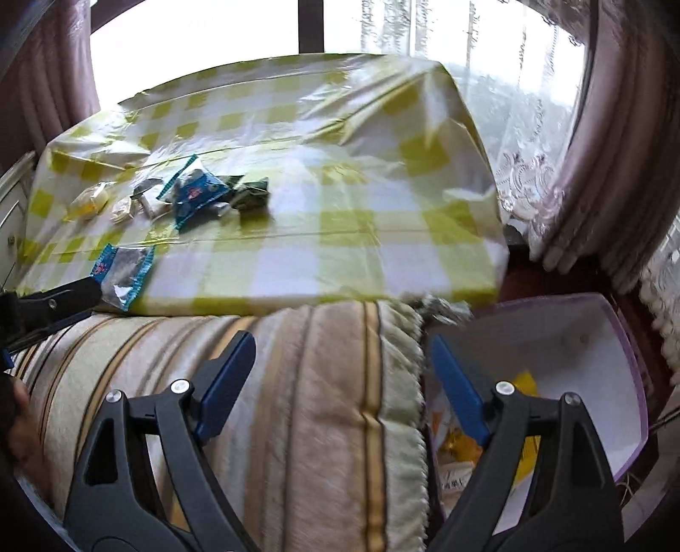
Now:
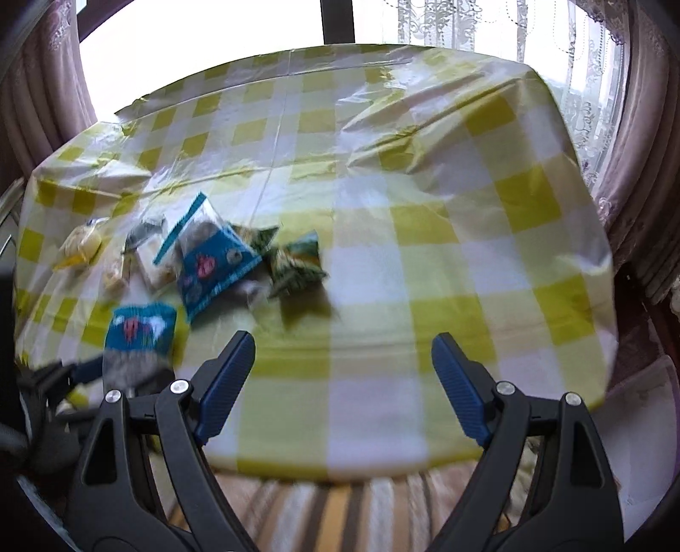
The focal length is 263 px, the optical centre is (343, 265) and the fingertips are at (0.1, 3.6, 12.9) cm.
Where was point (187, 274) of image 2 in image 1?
[181, 198]
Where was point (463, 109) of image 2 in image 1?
[383, 98]
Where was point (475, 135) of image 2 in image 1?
[390, 115]
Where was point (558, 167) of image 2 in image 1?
[446, 128]
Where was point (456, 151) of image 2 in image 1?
[375, 127]
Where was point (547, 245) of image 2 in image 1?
[437, 183]
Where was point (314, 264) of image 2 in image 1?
[263, 189]
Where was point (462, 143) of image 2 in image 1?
[380, 121]
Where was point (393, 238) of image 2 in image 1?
[320, 181]
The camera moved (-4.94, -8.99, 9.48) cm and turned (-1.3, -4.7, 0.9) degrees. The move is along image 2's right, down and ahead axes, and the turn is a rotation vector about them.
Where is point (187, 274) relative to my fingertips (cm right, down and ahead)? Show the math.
Same point in image 1: (181, 198)
Lens distortion: too large to triangulate
Depth by eye ≈ 18.0 cm
Right of the camera ≈ -12.3 cm
Down from the camera ≈ 0.7 cm
From the fingertips = (right, down, depth) − fingertips = (-12.3, 0.7, 18.0) − (0.1, 3.6, 12.9) = (-12.4, -2.9, 5.1) cm
Is that point where the fingertips would close? no
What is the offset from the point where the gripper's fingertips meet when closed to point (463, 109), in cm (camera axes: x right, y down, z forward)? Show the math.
Same point in image 1: (383, 98)
Lens distortion: too large to triangulate
Depth by eye ≈ 23.3 cm
Right of the camera ≈ 13.3 cm
Down from the camera ≈ -17.3 cm
From the fingertips = (right, down, depth) − fingertips = (13.3, -17.3, 23.3) − (0.1, 3.6, 12.9) = (13.2, -20.9, 10.4) cm
Is that point where the fingertips would close? no
